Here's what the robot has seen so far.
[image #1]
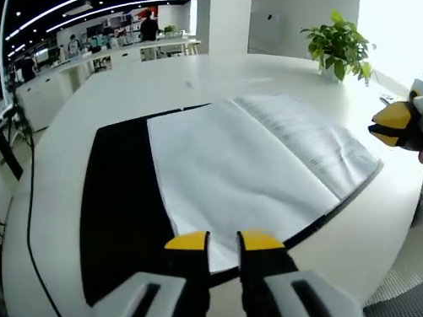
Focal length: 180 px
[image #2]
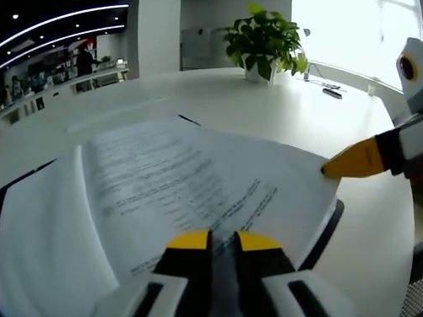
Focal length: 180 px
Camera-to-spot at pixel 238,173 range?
18 centimeters.
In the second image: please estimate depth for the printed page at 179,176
18 centimeters.
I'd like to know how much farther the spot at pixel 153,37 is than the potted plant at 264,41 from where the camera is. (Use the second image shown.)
158 centimeters.
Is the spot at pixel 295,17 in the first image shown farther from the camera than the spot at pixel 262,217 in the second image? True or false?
True.
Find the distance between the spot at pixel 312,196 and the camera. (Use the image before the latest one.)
18 centimeters.
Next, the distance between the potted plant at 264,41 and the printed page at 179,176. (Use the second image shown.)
62 centimeters.
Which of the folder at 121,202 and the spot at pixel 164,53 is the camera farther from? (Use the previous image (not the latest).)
The spot at pixel 164,53.
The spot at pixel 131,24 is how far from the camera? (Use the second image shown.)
199 centimeters.
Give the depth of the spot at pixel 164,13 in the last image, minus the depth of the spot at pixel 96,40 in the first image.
-161 centimeters.
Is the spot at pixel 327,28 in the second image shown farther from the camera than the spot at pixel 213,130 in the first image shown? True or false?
True.
